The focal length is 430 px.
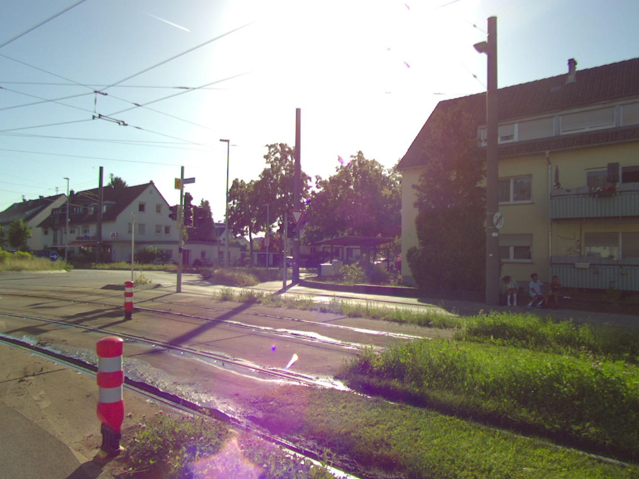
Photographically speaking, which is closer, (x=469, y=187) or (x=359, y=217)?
(x=469, y=187)

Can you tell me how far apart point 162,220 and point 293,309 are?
50989 millimetres

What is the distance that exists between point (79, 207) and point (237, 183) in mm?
26519

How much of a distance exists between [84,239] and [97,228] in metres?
2.14

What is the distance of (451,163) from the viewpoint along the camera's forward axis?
60.8ft

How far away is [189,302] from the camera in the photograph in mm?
12680

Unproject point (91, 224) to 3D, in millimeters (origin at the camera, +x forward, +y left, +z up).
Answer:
(56708, 31040, 1993)

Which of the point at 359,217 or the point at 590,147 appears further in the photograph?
the point at 359,217

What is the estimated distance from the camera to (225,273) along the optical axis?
23119 mm

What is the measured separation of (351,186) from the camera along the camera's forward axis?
49556 mm

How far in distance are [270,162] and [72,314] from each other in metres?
38.3

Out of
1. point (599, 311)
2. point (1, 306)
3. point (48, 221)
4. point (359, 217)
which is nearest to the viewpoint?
point (1, 306)

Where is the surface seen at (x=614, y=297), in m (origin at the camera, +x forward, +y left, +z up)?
(16.95, -11.09, -2.13)

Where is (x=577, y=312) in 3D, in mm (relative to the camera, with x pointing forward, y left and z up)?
(13668, -7873, -2171)

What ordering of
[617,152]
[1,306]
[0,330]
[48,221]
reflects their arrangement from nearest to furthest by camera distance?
[0,330] → [1,306] → [617,152] → [48,221]

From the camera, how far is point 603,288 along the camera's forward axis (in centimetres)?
1773

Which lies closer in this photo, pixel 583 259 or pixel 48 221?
pixel 583 259

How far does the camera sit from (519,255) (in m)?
21.4

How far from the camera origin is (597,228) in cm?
1913

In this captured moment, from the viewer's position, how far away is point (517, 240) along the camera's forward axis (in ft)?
69.2

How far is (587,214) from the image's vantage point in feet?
59.4

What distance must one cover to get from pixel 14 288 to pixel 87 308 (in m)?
7.79

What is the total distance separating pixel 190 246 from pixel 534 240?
146 ft
